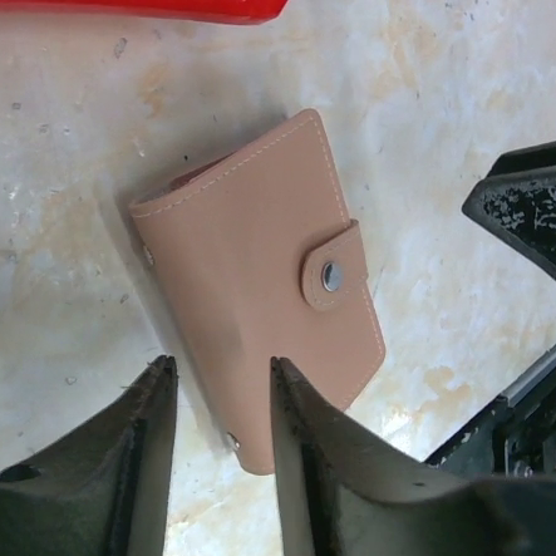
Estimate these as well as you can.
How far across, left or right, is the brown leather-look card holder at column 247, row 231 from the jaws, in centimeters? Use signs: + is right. +0.8
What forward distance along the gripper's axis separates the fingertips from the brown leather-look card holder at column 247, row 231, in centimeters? 4.0
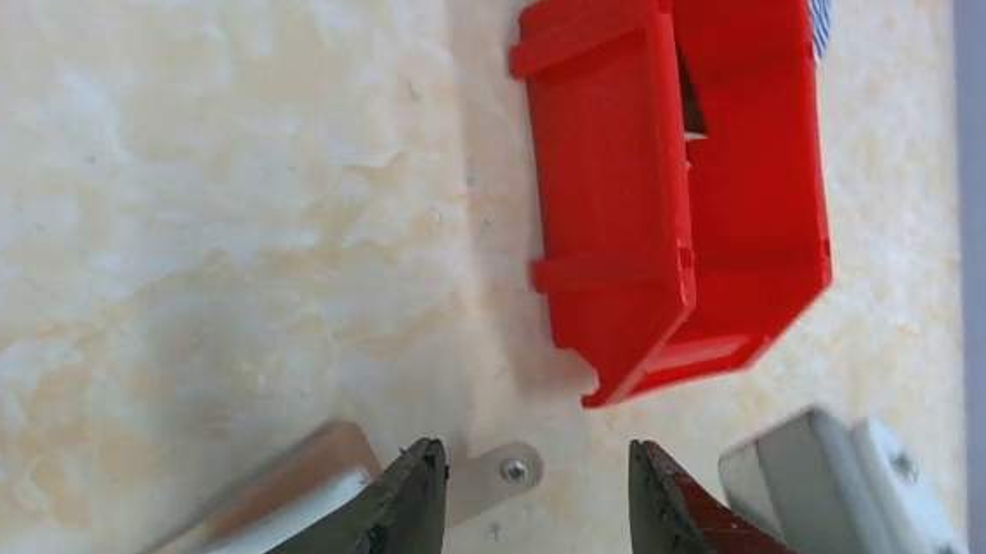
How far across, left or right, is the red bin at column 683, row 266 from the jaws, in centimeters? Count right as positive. +5.3
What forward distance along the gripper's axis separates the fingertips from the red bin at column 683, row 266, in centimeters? 11.7
